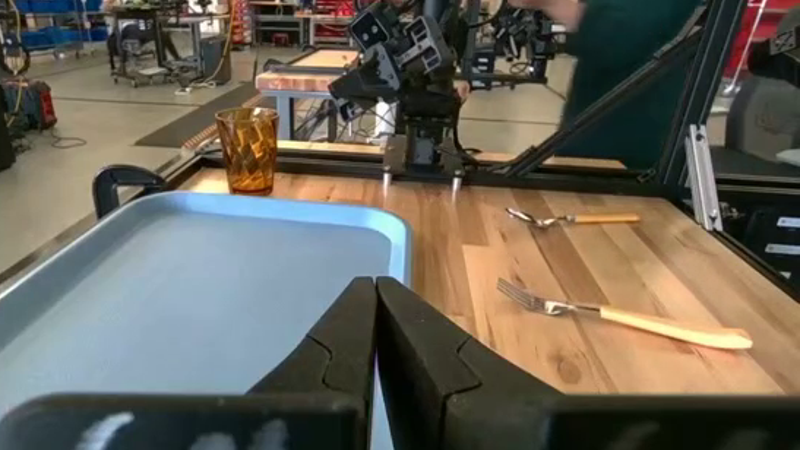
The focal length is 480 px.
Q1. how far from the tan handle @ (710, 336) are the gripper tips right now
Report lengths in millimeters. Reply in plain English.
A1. Measured at the fingertips, my distance to the tan handle @ (710, 336) is 425mm.

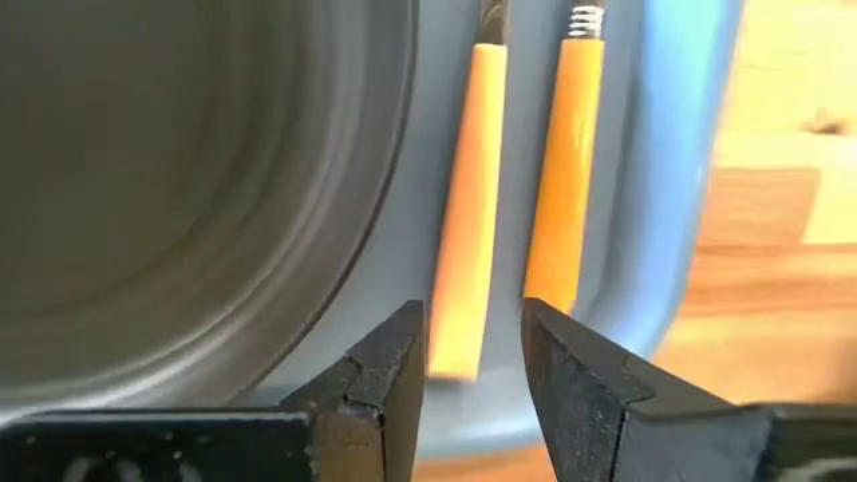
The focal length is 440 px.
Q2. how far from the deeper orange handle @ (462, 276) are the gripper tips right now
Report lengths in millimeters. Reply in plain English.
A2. Measured at the fingertips, my distance to the deeper orange handle @ (462, 276) is 36mm.

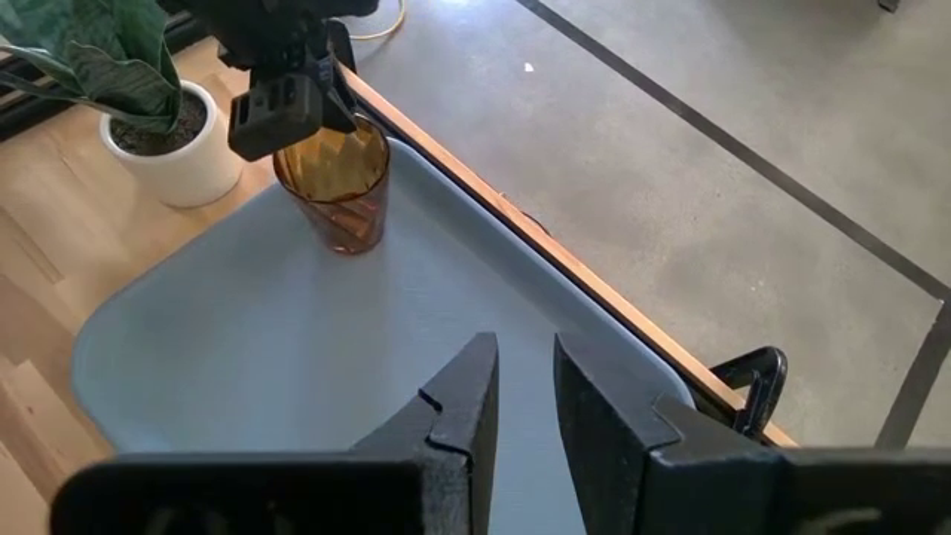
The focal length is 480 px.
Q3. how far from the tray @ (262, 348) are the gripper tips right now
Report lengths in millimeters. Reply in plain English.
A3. Measured at the fingertips, my distance to the tray @ (262, 348) is 376mm.

